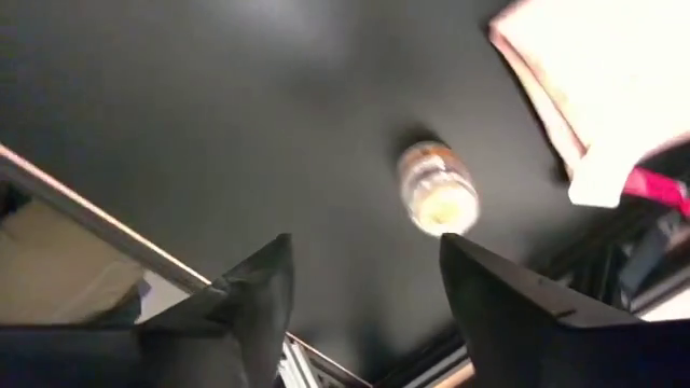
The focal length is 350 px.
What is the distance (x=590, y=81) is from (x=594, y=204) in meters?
0.083

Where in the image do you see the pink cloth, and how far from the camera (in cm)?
(604,97), 19.9 cm

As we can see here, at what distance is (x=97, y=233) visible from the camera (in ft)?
0.903

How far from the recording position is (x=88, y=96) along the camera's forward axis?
0.238m

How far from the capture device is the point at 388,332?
30.9 centimetres

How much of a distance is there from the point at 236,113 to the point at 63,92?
0.399 feet

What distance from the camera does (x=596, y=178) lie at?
0.727ft

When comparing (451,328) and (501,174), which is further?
(451,328)

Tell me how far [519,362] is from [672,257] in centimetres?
25.1

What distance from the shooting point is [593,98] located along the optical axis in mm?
200

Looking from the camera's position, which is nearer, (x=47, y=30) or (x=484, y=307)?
(x=484, y=307)

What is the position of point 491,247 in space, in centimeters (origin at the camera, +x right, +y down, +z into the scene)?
(11.1, 4.1, 26.2)

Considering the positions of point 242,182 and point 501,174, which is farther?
point 242,182

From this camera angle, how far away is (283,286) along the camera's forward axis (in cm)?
8.9

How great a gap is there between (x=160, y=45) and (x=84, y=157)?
110 millimetres

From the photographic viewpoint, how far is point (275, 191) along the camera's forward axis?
259 millimetres

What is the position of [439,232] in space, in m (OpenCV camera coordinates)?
(0.052, 0.021, 0.191)

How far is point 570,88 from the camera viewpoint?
19.9 cm
